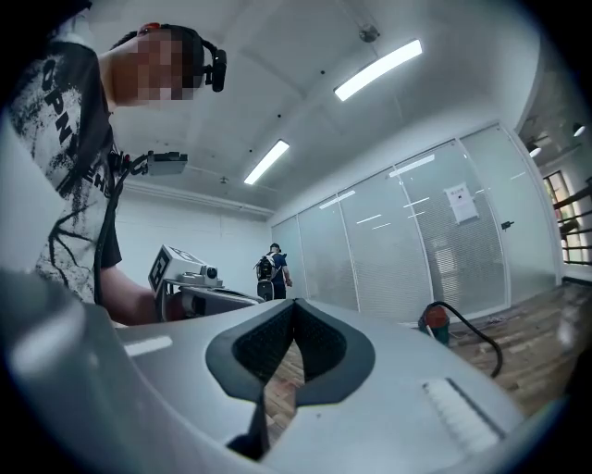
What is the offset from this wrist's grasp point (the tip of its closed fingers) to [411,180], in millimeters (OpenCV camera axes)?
(1562, -779, 1426)

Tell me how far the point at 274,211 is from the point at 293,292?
6.698 ft

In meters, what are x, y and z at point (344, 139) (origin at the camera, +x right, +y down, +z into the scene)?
(0.904, -1.779, 2.295)

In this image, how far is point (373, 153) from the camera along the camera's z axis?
6.307ft

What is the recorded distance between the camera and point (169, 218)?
2.385 m

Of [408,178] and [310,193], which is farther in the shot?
[310,193]

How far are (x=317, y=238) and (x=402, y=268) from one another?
1481mm

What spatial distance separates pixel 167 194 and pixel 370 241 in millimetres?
3759

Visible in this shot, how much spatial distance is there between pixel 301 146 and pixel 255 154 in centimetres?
97.3

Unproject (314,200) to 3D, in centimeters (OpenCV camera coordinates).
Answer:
(35.8, -64.8, 270.3)

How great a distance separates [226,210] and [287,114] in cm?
248.0

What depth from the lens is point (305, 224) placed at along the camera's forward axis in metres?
2.830

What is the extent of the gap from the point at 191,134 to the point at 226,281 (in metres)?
3.057

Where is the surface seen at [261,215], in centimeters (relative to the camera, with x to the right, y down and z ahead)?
(-96.7, -49.9, 376.4)

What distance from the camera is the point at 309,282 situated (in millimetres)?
2644

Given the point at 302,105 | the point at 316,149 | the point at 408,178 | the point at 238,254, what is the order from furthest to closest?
the point at 238,254 > the point at 316,149 > the point at 302,105 > the point at 408,178

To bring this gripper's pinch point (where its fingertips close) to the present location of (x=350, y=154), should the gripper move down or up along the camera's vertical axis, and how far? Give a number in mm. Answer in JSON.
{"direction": "up", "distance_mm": 1459}

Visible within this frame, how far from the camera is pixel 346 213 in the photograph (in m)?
2.217

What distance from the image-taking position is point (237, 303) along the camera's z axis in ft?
0.466

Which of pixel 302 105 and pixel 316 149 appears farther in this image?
pixel 316 149

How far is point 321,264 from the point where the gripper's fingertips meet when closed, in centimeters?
247.0

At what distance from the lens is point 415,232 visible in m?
1.478

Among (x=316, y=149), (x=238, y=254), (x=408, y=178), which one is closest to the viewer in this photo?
(x=408, y=178)

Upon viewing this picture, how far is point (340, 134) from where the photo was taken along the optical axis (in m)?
2.361

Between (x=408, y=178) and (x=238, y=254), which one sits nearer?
(x=408, y=178)

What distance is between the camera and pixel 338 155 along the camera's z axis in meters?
2.387

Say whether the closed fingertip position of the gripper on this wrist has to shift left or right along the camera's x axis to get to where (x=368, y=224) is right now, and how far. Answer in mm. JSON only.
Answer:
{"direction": "right", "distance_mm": 1071}
